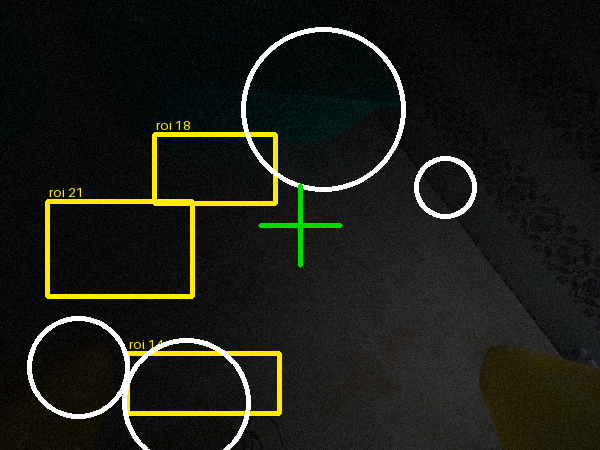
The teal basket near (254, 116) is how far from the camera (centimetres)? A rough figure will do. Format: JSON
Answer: {"result_cm": 37}
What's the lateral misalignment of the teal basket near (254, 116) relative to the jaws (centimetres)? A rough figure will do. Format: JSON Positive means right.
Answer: {"right_cm": -4}
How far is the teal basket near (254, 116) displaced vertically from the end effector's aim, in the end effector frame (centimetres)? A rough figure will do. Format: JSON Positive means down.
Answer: {"down_cm": -1}
